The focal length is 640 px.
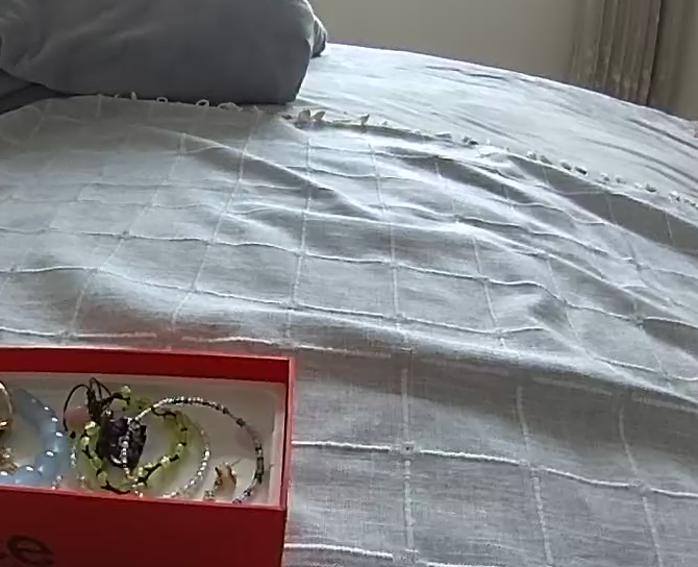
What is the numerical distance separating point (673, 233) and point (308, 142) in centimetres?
44.6

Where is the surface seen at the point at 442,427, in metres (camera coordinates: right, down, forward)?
(0.053, 0.078, 0.354)

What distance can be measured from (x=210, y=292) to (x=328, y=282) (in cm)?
8.7

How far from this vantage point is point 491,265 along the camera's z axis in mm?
528

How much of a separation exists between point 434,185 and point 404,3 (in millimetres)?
1879

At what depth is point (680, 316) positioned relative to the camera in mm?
532

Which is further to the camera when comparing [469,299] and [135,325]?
[469,299]

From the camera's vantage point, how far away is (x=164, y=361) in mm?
294

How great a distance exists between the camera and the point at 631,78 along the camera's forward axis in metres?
2.284

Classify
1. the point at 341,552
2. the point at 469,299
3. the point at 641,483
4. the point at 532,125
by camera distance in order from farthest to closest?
the point at 532,125
the point at 469,299
the point at 641,483
the point at 341,552

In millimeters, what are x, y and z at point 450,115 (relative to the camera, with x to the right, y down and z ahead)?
(167, -267, 984)

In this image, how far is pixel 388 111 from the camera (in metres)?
0.943

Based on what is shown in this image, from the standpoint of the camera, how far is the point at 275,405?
289 millimetres

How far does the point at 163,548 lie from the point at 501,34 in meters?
2.470

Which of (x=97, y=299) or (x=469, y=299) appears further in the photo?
(x=469, y=299)

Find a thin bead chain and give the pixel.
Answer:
[231, 438]

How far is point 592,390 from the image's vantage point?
0.389m

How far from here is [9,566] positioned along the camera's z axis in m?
0.234
